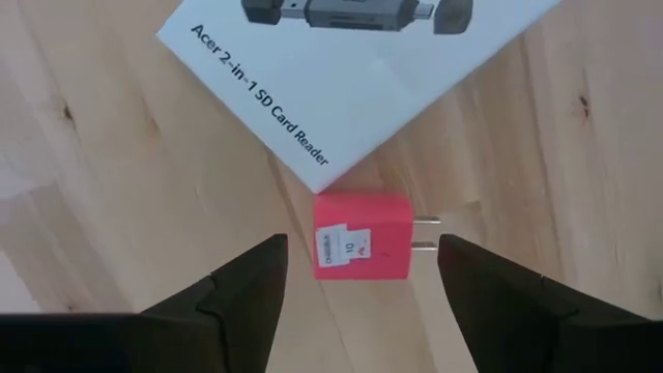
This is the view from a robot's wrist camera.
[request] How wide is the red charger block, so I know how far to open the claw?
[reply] 37 millimeters.
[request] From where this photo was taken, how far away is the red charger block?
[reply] 129 millimeters.
